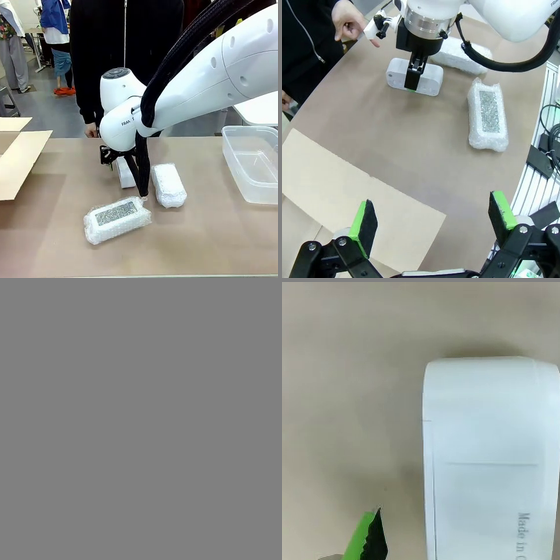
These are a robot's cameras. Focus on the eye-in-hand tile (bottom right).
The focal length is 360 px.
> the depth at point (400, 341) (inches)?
approximately 7.4 in
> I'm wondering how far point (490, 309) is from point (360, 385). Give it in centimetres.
approximately 8.1 cm
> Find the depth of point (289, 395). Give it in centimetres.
approximately 20.9 cm
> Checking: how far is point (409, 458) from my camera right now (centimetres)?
approximately 19.9 cm
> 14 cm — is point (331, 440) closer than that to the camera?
no
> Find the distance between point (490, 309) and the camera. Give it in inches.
approximately 6.8 in
